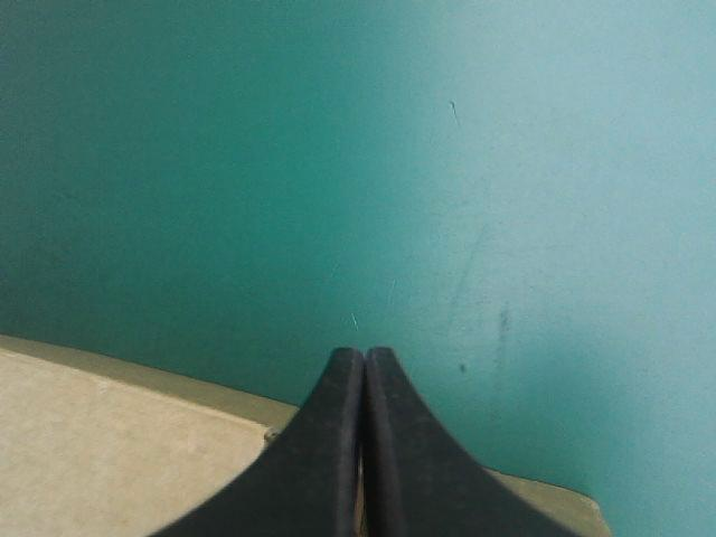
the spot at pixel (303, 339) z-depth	37.3 centimetres
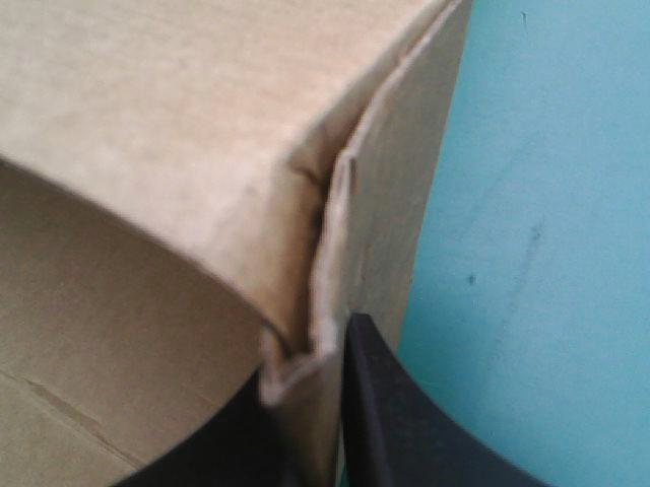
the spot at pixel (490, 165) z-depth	26.4 centimetres
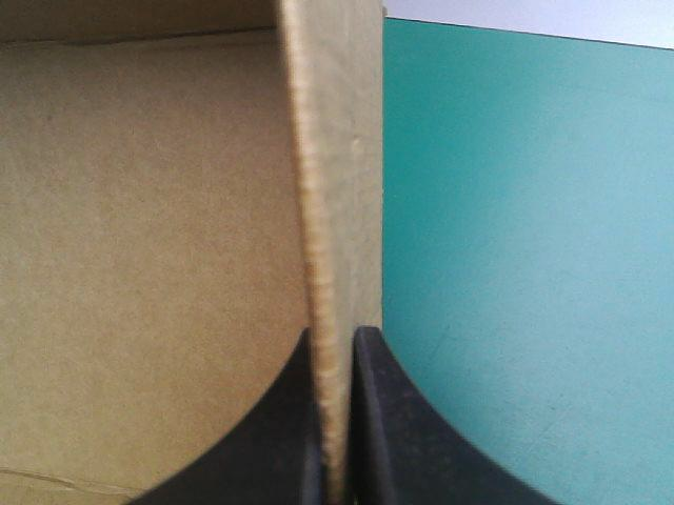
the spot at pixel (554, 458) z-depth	31.4 centimetres
